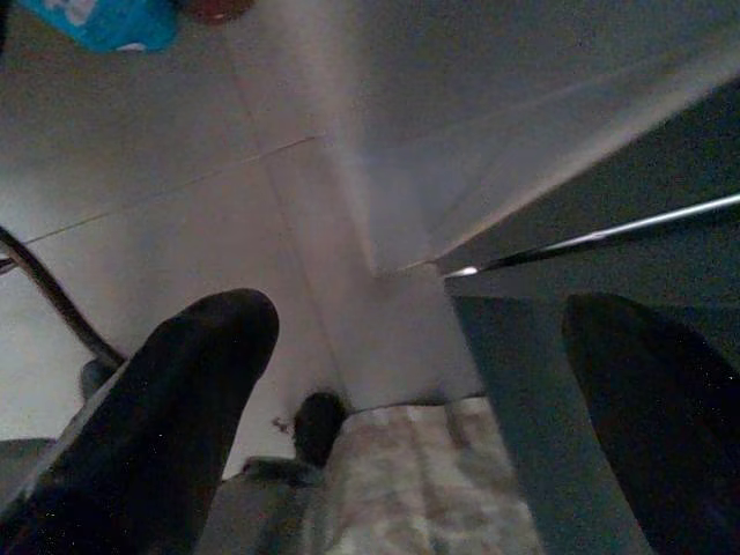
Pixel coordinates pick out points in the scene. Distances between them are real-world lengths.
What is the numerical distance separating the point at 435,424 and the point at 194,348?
25.14 inches

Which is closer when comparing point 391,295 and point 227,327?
point 227,327

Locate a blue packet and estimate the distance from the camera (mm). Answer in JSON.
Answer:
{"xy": [110, 20], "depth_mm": 562}

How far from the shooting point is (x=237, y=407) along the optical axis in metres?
0.085

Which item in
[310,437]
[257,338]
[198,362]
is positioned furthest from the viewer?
[310,437]

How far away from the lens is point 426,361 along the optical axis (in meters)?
0.657

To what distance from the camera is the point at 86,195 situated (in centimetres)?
66.1

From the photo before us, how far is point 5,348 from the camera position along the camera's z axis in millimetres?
650

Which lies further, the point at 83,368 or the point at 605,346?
the point at 83,368

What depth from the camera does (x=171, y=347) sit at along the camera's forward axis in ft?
0.234

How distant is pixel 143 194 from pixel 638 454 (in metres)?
0.705

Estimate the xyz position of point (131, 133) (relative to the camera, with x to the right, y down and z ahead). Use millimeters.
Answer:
(-341, -198, 666)

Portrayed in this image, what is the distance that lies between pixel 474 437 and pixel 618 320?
622 millimetres

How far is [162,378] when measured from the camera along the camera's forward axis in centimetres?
6.5

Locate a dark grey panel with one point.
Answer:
[648, 170]

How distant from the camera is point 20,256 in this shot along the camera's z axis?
20.50 inches

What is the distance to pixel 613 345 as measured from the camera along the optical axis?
83mm

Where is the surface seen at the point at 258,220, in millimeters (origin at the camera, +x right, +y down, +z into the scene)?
(-159, -74, 666)

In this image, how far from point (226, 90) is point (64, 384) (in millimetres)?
471
